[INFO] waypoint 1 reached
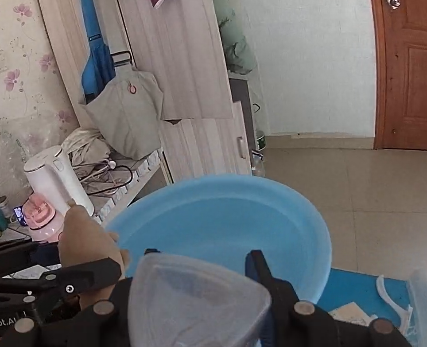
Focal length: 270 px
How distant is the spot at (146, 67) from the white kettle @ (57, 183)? approximately 0.513 meters
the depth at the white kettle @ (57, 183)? approximately 0.590 meters
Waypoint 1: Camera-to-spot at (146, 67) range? approximately 0.885 meters
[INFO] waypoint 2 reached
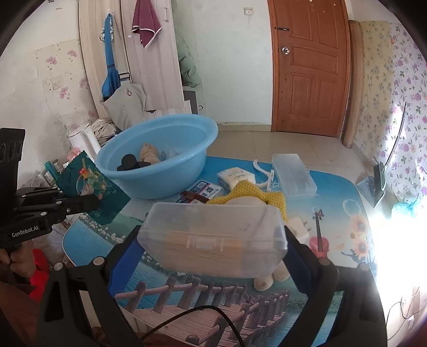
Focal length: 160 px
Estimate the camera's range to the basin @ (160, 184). approximately 0.252 meters
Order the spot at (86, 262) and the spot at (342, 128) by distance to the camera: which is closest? the spot at (86, 262)
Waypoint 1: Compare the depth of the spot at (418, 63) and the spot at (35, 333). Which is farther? the spot at (418, 63)
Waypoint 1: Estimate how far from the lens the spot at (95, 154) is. approximately 0.951 meters
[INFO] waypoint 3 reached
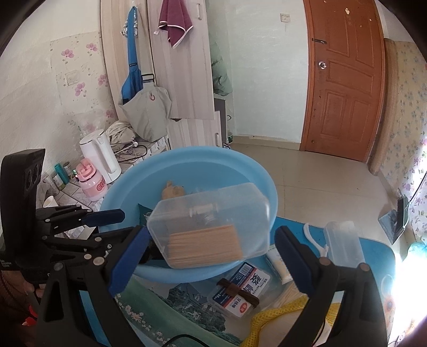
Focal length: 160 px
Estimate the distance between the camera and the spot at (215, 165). approximately 0.307 meters
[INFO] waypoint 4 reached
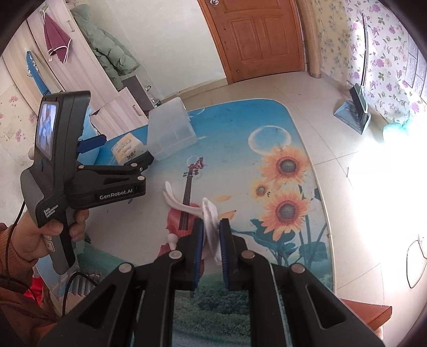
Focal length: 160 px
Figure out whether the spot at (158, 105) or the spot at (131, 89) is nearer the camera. the spot at (131, 89)
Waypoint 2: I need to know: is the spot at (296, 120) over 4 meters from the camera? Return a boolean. false
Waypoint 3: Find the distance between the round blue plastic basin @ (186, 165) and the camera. approximately 0.319 meters
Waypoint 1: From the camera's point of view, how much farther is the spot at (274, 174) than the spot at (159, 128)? approximately 0.452 meters
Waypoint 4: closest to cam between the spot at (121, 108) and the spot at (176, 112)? the spot at (176, 112)
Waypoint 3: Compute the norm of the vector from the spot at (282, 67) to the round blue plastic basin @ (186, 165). approximately 1.324 meters
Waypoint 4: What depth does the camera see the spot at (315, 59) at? approximately 0.987 meters
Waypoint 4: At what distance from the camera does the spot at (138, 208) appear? approximately 0.169 meters
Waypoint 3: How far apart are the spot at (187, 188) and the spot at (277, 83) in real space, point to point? approximately 1.330 meters
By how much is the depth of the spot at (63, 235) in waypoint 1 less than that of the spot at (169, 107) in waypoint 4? 0.050 meters
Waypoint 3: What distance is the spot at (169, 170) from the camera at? approximately 0.314 meters
